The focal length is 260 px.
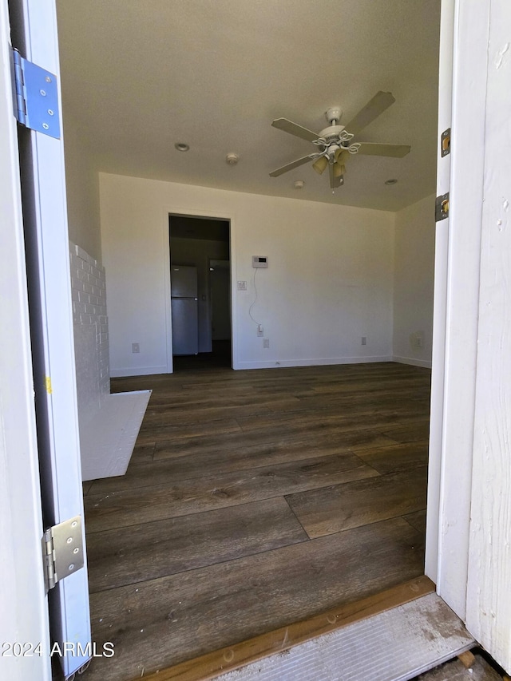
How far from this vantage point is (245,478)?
43.2 inches

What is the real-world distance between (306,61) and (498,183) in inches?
72.5

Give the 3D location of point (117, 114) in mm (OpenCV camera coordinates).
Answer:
(-1085, -1779, 2047)

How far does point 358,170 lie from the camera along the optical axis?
9.37 feet

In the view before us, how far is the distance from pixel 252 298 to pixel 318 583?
3.15 m

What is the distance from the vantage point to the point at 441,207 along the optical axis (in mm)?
587

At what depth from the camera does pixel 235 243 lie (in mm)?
3436

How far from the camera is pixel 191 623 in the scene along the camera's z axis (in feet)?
1.83

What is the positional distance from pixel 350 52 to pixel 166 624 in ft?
8.70

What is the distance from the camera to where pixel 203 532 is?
81 cm

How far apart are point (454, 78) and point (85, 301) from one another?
7.02 feet

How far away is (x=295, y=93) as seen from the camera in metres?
1.85

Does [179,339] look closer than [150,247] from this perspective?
No

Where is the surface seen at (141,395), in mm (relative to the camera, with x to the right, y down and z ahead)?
(-1023, 495, 2338)

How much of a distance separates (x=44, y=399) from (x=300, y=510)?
85cm

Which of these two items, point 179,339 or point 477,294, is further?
point 179,339

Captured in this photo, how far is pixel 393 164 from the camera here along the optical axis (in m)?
2.75

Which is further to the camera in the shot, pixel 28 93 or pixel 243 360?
pixel 243 360

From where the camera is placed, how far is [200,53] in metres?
1.57

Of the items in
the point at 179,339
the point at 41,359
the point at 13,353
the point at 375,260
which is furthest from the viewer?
the point at 179,339

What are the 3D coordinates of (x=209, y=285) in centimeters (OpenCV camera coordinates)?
(-107, -128, 604)

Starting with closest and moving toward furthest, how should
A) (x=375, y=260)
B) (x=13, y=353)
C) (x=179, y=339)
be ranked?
(x=13, y=353) < (x=375, y=260) < (x=179, y=339)

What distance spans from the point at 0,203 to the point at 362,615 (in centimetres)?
99
